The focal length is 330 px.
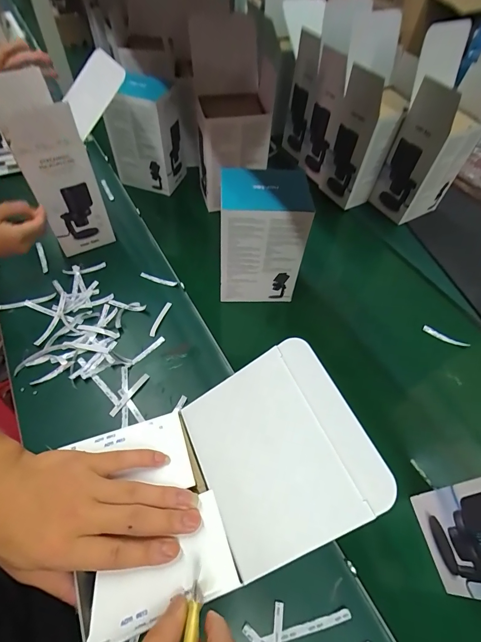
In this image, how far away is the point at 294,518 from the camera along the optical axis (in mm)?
248

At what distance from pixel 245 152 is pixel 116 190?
36.6 cm

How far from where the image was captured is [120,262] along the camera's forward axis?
74.4cm

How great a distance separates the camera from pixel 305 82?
0.825 metres

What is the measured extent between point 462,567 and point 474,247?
0.941m

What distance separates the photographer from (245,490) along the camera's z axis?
0.897 feet

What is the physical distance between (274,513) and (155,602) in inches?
4.12

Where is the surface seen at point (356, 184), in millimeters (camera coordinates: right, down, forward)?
(288, -337, 827)

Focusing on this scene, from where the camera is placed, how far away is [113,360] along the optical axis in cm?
60.0

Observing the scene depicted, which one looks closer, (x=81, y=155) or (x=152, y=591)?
(x=152, y=591)

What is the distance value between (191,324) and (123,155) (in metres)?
0.497

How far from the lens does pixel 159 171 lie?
2.766 feet

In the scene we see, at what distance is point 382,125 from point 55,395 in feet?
2.757

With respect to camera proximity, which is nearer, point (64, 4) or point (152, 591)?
point (152, 591)

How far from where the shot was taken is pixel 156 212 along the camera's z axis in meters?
0.917

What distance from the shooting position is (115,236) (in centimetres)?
78.4

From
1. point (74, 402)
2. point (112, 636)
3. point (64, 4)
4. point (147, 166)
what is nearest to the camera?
point (112, 636)

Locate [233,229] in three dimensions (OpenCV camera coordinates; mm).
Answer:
(-12, -147, 540)

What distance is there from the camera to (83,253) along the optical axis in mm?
736

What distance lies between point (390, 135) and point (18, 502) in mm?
910

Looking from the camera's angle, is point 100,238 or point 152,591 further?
point 100,238

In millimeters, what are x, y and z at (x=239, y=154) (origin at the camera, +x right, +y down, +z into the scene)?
(-3, -373, 746)

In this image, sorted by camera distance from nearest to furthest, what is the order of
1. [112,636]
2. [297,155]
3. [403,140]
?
[112,636] < [403,140] < [297,155]
